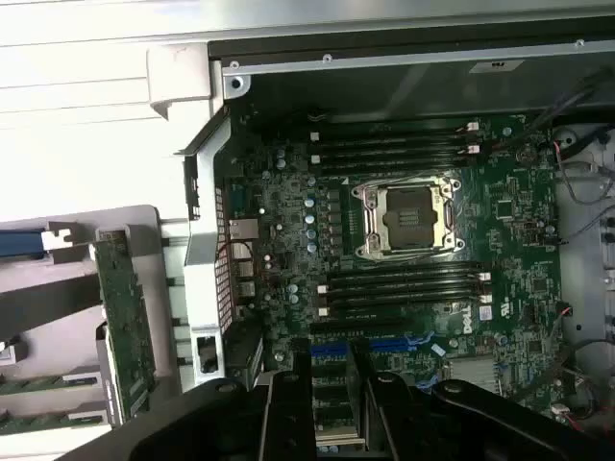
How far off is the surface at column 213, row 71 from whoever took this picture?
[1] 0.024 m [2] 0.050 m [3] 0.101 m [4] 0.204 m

4

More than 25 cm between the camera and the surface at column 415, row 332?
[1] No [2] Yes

2

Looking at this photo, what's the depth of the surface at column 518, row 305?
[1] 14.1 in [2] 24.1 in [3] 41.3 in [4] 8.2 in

1

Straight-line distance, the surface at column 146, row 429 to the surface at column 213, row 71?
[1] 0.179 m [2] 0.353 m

1

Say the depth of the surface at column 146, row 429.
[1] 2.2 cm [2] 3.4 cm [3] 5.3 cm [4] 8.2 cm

4

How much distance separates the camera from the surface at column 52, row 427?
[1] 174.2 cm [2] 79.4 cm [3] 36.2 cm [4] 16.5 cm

3

